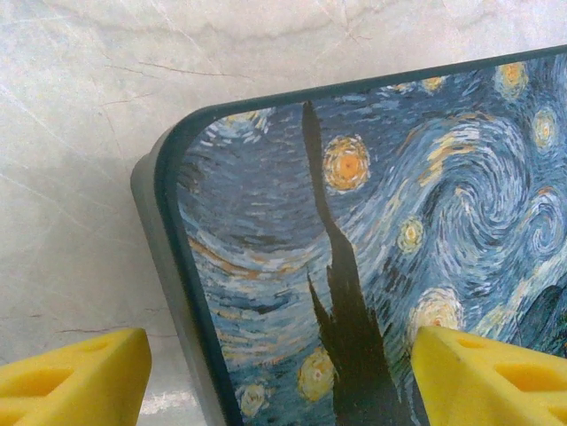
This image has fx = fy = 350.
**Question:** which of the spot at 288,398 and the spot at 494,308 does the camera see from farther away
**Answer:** the spot at 494,308

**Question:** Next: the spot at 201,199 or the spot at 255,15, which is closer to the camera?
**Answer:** the spot at 201,199

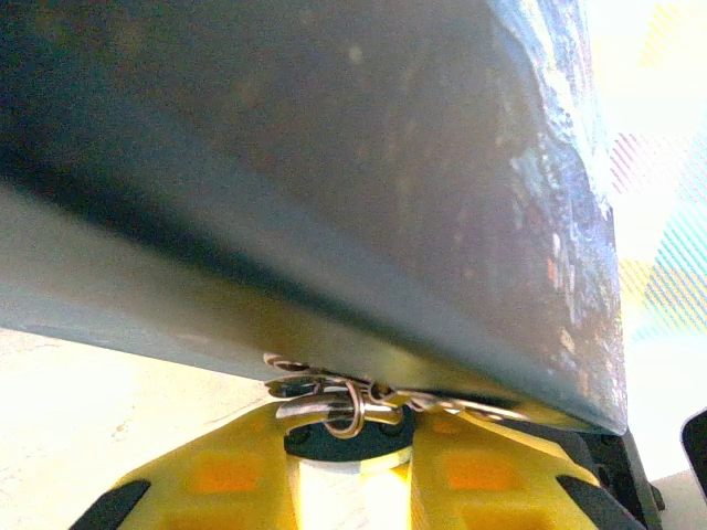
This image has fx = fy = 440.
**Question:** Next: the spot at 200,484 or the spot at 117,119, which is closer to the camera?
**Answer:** the spot at 117,119

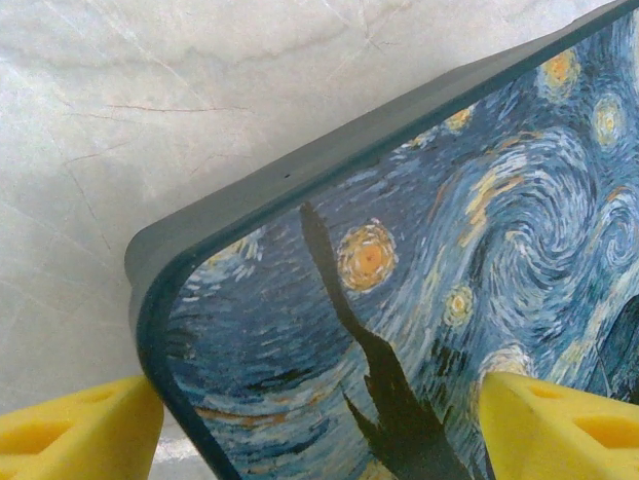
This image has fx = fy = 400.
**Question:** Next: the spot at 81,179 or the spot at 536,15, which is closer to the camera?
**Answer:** the spot at 81,179

